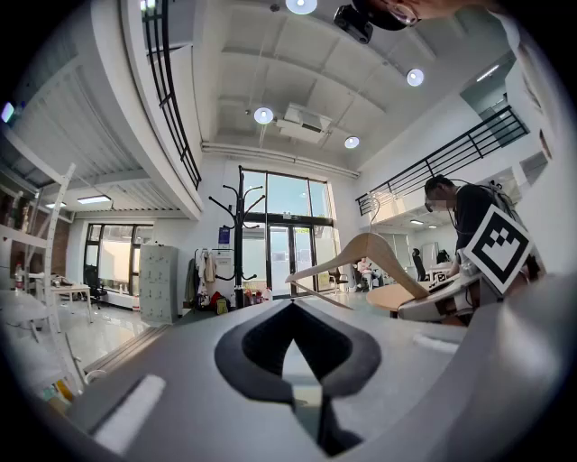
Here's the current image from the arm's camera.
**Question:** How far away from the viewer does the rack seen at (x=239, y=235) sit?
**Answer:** Roughly 77 cm

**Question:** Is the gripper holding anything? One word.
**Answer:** Nothing

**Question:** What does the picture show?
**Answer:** A fisheye view from a gripper shows a bright, high-ceilinged room with a wooden clothes hanger, a dark coat stand, railed upper levels and people in the background.

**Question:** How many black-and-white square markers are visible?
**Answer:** Just one

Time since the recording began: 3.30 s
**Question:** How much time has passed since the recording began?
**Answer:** 3.30 s

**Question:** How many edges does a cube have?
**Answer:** A cube has twelve edges.

